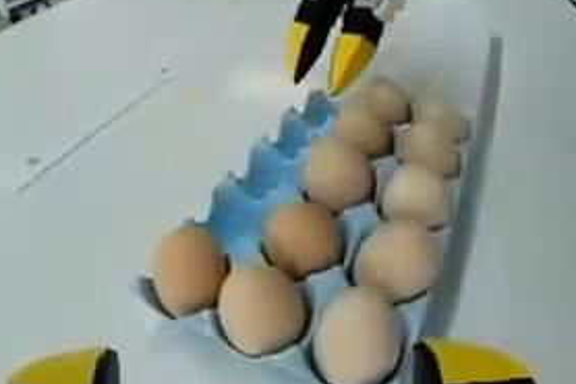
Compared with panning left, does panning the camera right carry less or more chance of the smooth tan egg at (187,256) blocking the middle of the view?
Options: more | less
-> less
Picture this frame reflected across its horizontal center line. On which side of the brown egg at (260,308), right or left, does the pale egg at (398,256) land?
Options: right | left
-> right
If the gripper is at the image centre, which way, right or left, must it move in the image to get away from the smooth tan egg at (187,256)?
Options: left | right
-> right
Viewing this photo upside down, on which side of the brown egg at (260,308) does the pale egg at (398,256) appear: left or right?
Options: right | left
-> left
